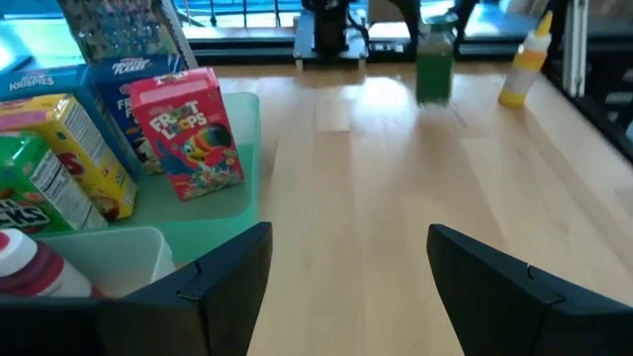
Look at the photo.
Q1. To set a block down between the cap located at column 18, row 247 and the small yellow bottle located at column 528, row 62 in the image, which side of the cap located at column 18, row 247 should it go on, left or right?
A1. right

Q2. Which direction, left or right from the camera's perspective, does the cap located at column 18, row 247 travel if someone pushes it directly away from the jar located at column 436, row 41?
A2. left

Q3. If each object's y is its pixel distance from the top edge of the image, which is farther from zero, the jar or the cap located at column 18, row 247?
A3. the cap

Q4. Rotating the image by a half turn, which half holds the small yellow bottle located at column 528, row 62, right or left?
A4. left

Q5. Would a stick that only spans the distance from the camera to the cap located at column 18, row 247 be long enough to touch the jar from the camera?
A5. no

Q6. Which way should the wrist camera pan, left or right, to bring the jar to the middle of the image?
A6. right

